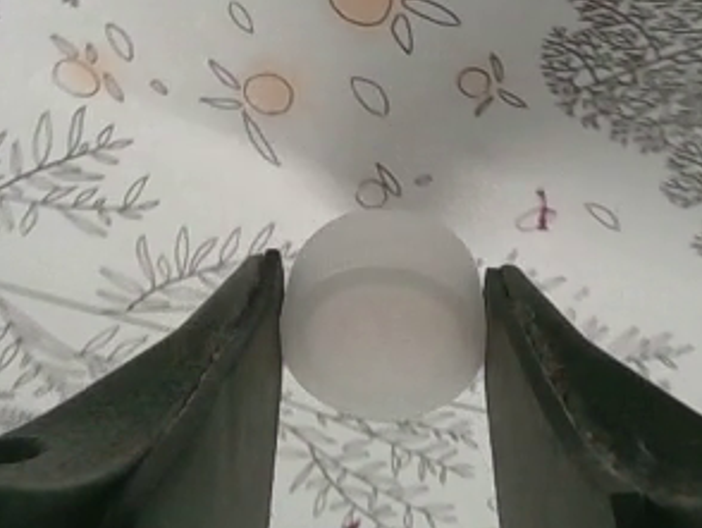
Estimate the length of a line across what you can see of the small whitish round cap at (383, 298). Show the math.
Real size ≈ 3.2 cm
Endpoints: (383, 211), (383, 419)
Apparent size = 419 - 211 = 208 px
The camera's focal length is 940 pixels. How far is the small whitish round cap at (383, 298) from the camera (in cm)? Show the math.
Distance from the camera = focal length * real size / apparent size = 940 * 3.2 / 208 = 14.5 cm
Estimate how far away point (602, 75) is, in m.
0.16
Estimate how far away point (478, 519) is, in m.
0.21
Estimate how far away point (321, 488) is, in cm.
20.7
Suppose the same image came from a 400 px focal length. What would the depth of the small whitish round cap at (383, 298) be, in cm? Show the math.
Distance from the camera = focal length * real size / apparent size = 400 * 3.2 / 208 = 6.2 cm
